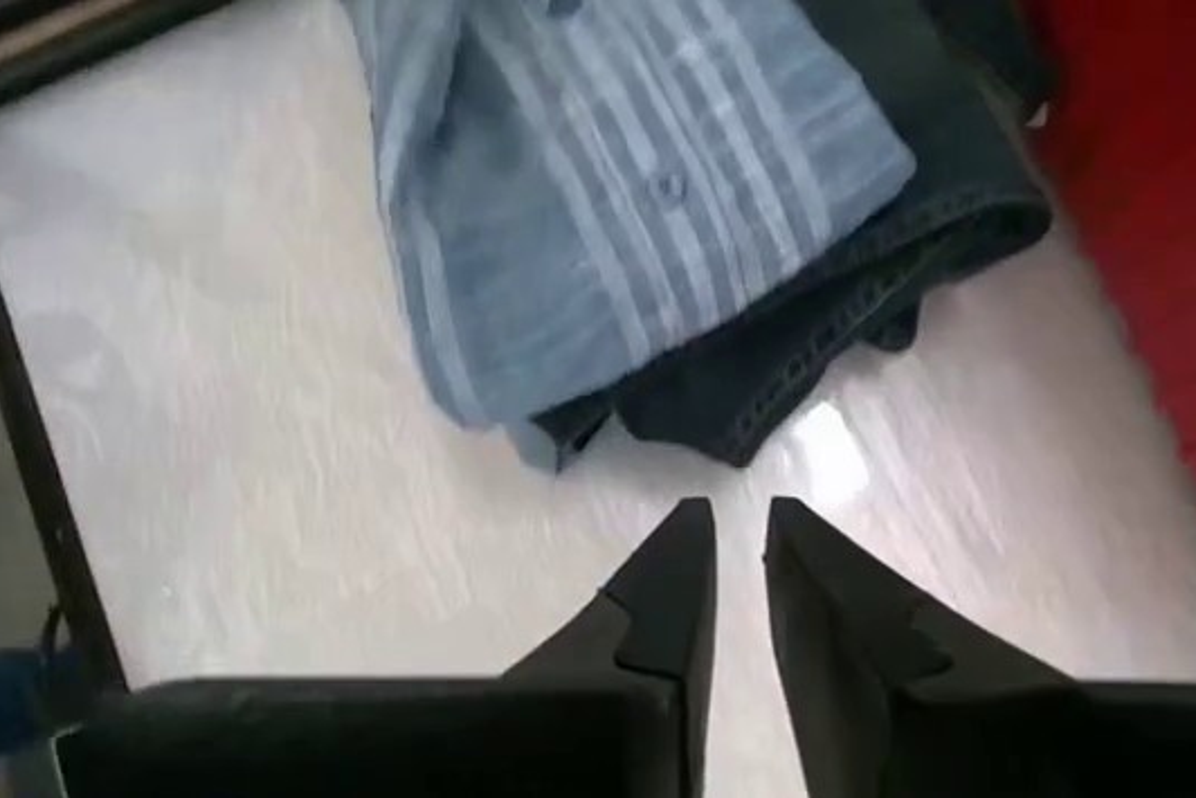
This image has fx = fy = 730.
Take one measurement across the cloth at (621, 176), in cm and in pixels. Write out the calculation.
Actual size ~ 22.6 cm
Edges: (384, 219), (891, 128)
Size in the image = sqrt((891 - 384)**2 + (219 - 128)**2) = 515 px
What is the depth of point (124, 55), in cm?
47.6
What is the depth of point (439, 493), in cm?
42.1
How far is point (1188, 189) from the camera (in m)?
0.30
